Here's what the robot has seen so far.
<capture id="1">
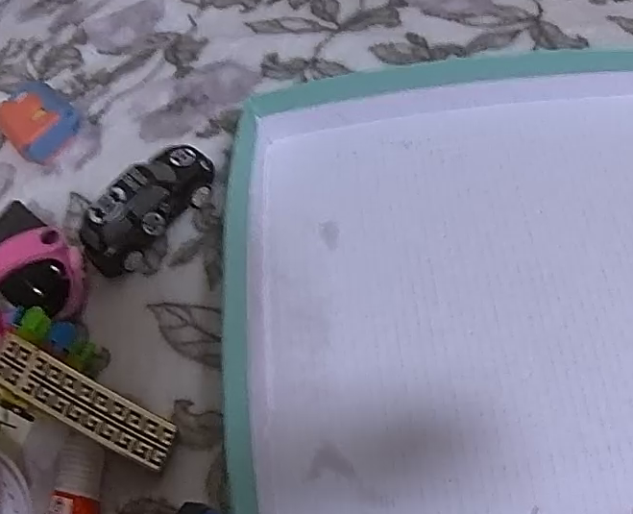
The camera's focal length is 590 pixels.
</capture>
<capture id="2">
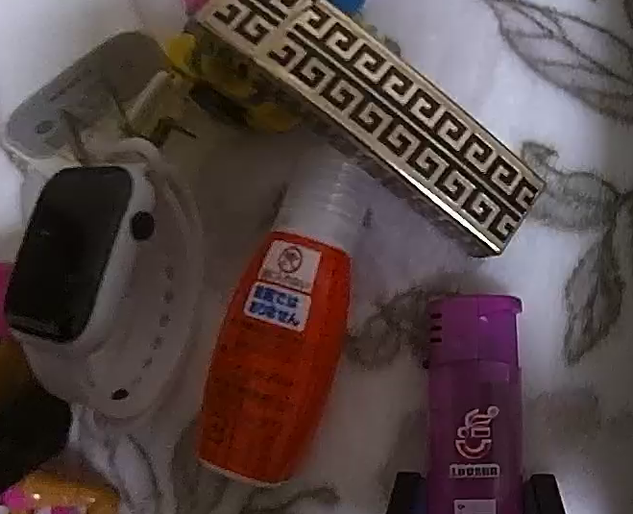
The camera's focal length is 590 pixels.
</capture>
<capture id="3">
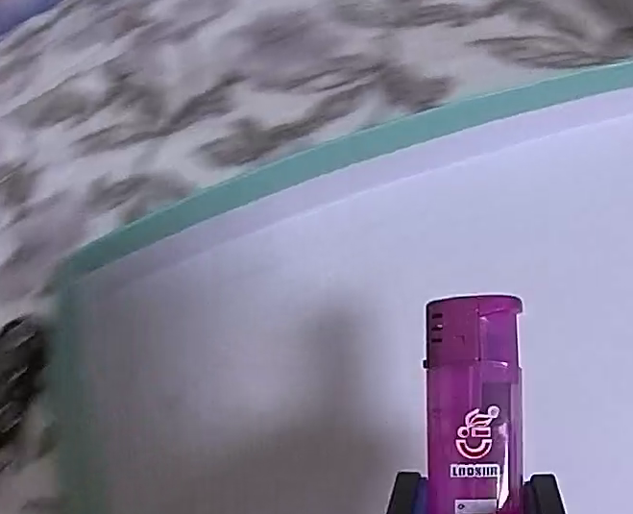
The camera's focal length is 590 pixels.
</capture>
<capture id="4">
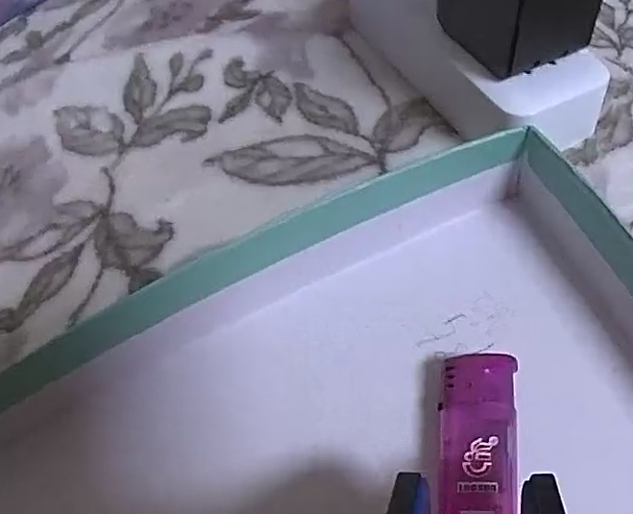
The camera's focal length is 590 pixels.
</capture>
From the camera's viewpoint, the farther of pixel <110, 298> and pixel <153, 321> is pixel <110, 298>.
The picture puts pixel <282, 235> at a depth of 6.4 inches.
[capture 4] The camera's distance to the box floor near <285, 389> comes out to 6.5 inches.
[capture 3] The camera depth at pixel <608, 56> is 9.8 inches.
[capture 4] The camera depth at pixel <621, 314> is 5.9 inches.
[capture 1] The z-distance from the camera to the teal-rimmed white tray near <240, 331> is 8.4 inches.
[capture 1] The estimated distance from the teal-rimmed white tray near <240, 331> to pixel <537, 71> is 6.9 inches.
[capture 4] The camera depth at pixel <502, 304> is 6.6 inches.
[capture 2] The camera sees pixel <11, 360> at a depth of 5.5 inches.
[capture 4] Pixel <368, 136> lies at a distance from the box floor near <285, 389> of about 3.9 inches.
